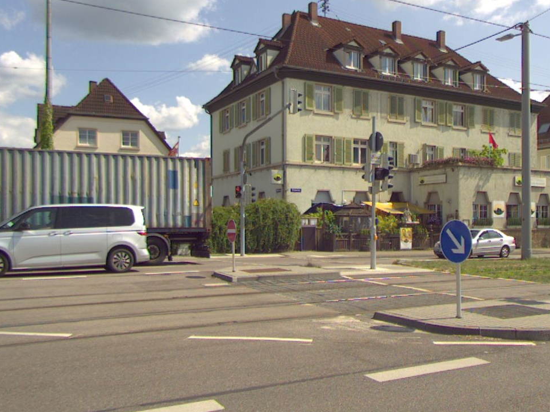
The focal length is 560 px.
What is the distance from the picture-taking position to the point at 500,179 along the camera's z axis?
3478 cm

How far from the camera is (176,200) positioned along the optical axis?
19.9 meters

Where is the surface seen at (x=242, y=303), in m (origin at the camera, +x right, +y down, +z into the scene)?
(-0.56, 1.63, 9.71)

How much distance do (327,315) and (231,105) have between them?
33.0 metres

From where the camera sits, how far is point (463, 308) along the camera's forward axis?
784 centimetres

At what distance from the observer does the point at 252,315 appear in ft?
28.1

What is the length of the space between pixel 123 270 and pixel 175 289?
410cm

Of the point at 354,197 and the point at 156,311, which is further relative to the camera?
the point at 354,197

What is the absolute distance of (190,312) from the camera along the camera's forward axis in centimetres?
857

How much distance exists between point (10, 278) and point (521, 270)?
1356cm

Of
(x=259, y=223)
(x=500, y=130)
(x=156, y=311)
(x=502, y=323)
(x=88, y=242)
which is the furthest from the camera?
(x=500, y=130)

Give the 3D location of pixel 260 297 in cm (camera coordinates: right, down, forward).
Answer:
(-25, 165, 1045)

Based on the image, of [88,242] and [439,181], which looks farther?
[439,181]

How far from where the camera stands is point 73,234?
15437 millimetres

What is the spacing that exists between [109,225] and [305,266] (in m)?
5.55

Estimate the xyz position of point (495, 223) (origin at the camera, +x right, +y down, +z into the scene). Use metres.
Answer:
(13.87, 1.10, 34.40)

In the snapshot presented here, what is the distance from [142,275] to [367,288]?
589 cm

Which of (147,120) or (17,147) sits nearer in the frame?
(17,147)

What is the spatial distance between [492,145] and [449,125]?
431 centimetres

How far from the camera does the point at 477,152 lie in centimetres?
3544

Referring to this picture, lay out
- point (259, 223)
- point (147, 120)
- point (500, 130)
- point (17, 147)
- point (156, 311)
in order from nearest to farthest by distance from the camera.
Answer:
point (156, 311) → point (17, 147) → point (259, 223) → point (500, 130) → point (147, 120)

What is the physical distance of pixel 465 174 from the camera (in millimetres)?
33483

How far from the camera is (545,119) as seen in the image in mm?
50287
